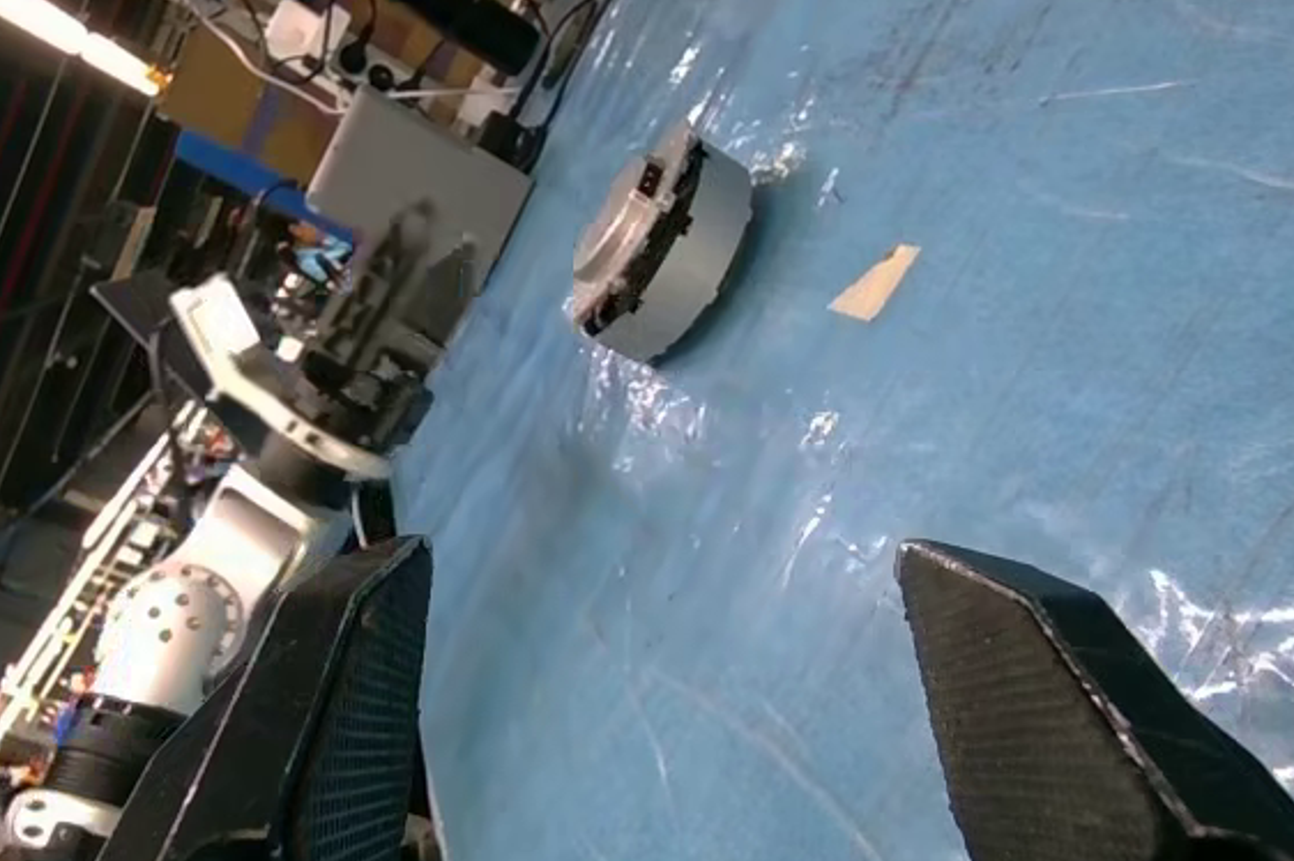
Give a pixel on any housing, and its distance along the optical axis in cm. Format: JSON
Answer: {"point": [659, 247], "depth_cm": 34.0}
